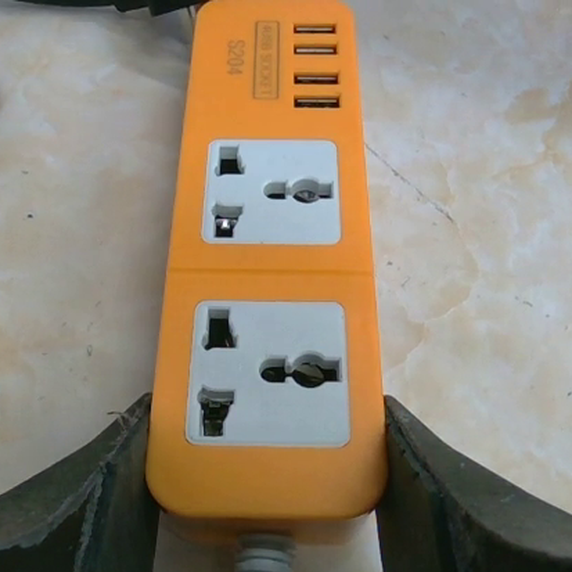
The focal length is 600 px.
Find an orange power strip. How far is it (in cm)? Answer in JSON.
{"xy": [265, 463], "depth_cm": 11.8}
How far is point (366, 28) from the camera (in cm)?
24.2
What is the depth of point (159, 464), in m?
0.118
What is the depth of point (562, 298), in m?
0.200
